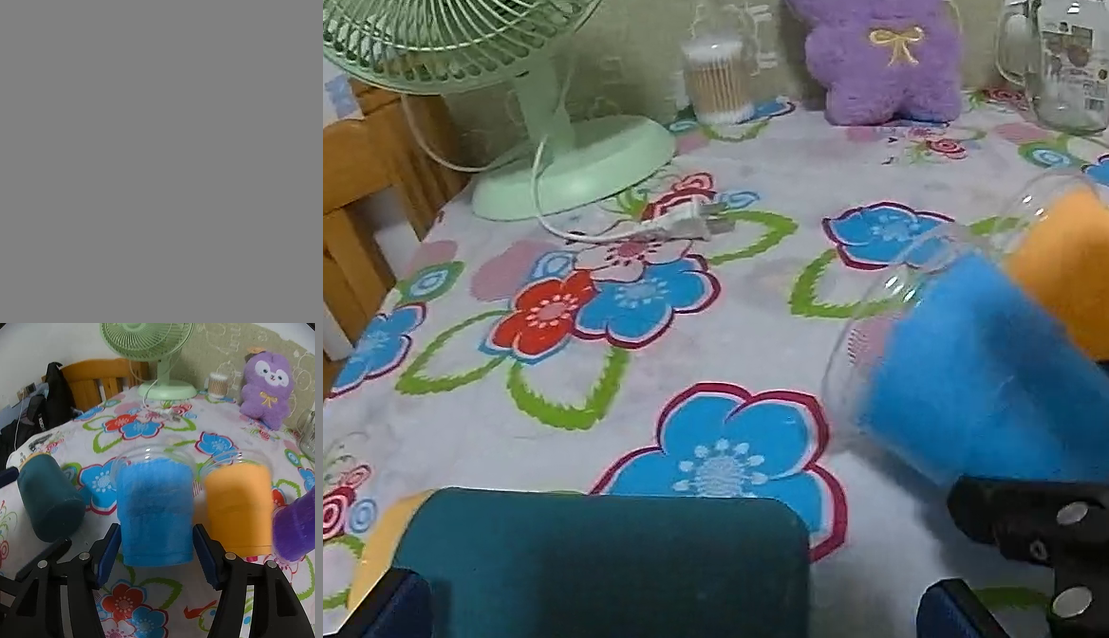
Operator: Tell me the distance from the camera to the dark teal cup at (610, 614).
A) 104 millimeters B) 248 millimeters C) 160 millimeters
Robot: A) 104 millimeters
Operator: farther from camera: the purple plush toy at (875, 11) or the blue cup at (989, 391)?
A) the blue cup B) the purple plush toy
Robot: B) the purple plush toy
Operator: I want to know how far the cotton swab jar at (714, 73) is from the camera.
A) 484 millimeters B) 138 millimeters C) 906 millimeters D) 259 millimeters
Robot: A) 484 millimeters
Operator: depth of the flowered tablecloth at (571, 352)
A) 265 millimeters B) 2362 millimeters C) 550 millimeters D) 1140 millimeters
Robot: A) 265 millimeters
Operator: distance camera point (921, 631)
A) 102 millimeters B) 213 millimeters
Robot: A) 102 millimeters
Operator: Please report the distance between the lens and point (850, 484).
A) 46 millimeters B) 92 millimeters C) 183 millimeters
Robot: C) 183 millimeters
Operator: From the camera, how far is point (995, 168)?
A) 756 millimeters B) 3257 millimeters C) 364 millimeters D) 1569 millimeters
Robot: C) 364 millimeters
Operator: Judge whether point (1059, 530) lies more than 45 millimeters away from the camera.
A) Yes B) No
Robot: A) Yes
